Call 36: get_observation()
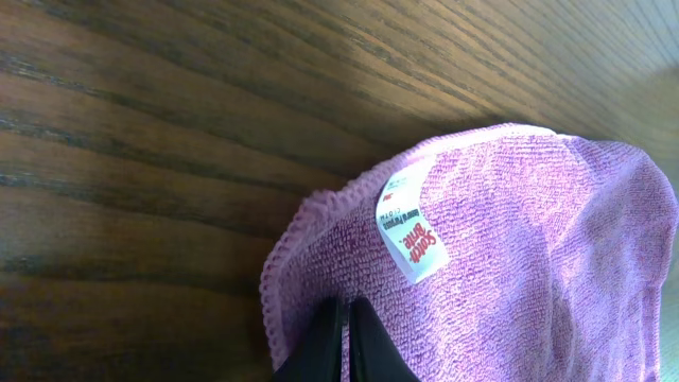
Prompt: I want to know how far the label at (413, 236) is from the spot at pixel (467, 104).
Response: Approx. 2.3 inches

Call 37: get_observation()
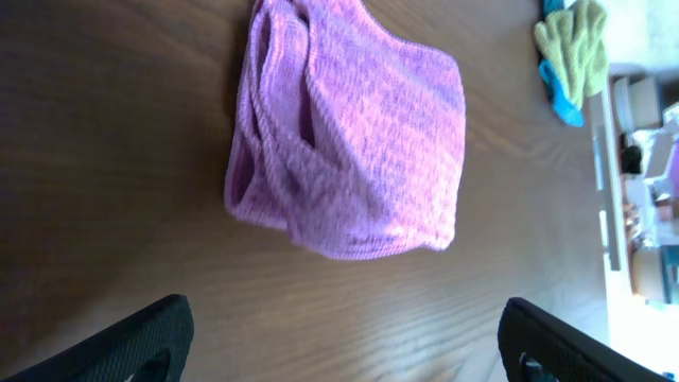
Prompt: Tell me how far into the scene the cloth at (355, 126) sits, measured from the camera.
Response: Approx. 5.5 inches

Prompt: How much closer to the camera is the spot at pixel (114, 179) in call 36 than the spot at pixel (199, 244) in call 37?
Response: 2.4 inches

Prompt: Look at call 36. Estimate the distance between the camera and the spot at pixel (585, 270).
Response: Approx. 7.1 inches

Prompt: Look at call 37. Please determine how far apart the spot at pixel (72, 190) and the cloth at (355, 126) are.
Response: Approx. 3.8 inches

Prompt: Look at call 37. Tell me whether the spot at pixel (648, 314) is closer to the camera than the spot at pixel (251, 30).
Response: No

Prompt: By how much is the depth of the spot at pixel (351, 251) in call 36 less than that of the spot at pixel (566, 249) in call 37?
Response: 17.4 inches

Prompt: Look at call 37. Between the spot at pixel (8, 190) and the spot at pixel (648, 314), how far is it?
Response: Approx. 64.6 inches

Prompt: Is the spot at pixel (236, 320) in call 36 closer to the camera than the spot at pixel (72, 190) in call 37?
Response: Yes

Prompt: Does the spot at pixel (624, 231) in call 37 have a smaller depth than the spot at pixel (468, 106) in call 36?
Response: No

